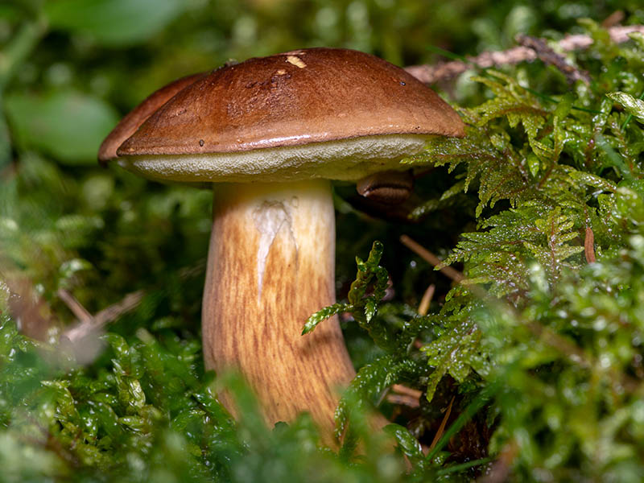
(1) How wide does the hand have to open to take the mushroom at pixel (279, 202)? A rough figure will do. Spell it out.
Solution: seven centimetres
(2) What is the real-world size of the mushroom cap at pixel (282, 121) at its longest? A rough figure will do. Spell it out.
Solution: six centimetres
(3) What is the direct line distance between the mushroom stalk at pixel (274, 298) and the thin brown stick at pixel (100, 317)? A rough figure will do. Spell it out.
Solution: six centimetres
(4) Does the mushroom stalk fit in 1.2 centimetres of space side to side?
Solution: no
